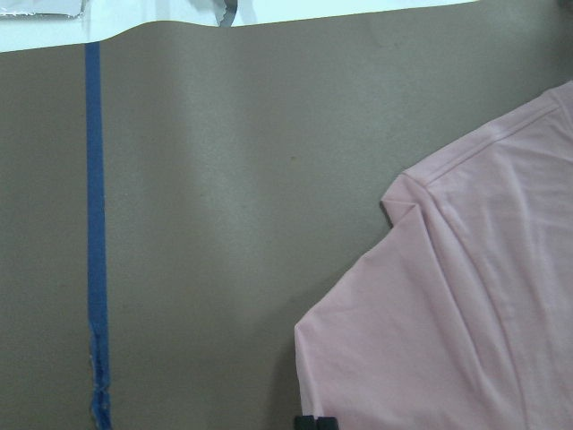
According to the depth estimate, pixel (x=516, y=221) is 25.9cm from the camera.
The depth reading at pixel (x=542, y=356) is 22.6cm.
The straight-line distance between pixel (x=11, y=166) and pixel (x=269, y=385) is 20.2cm.
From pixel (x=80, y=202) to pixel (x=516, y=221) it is 26.6cm.
